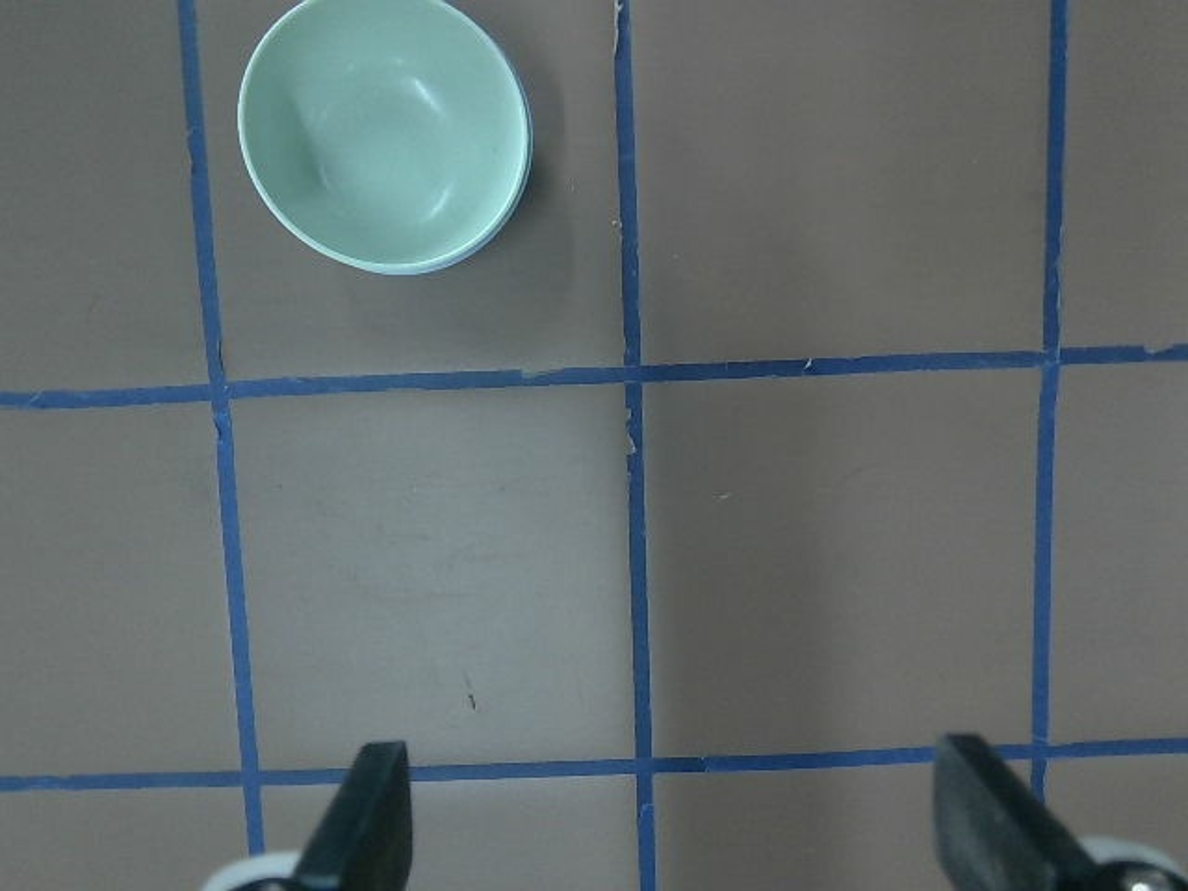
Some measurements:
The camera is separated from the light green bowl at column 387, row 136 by 0.469 m.
